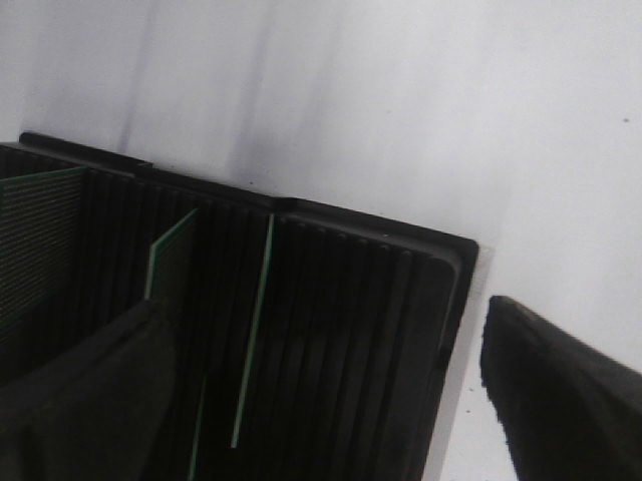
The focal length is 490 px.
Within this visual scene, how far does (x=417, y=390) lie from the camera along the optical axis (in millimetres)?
203

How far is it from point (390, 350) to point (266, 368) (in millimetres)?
58

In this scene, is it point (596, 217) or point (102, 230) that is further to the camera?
point (102, 230)

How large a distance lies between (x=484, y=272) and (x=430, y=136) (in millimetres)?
68

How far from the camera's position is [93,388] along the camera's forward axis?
7.5cm

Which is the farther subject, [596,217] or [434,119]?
[434,119]

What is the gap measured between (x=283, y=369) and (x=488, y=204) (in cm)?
11.9

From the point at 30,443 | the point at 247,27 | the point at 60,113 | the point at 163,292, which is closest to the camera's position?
the point at 30,443

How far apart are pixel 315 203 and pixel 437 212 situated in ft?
0.199

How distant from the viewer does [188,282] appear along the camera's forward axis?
0.756 ft

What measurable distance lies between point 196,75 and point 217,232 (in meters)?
0.100

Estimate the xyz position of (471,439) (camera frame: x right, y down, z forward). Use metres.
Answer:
(0.068, 0.100, 0.223)

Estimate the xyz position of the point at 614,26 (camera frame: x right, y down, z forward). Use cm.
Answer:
(12.5, -8.2, 21.2)

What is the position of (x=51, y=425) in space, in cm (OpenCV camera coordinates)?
(-3.6, 2.8, 6.6)

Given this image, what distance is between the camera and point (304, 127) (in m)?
0.254

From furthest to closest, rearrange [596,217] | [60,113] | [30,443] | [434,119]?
[60,113] → [434,119] → [596,217] → [30,443]

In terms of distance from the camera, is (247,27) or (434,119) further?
(247,27)

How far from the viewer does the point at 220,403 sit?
0.229 m

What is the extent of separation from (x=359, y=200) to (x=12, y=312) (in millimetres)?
155

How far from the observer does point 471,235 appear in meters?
0.226

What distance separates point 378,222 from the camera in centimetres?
23.8

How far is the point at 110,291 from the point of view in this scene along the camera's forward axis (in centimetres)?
24.1

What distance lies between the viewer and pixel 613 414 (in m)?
0.068
